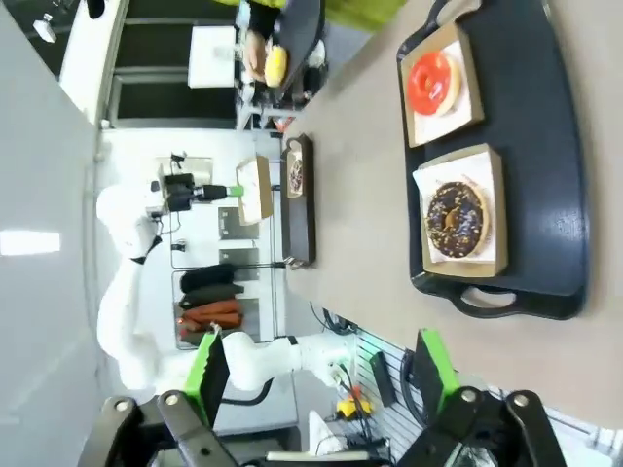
1. So how far away from us is the spot at (x=507, y=385) in this picture (meters)?
Estimated at 0.357 m.
2. Order the spot at (x=487, y=16) and the spot at (x=133, y=149) by distance to the camera: which is closest?
The spot at (x=487, y=16) is in front.
3. Find the depth of the spot at (x=231, y=328). Measure in meters.
The depth is 4.140 m.
4. what is distance of the spot at (x=346, y=296) to the camera
Measure in meters.
The depth is 0.803 m.
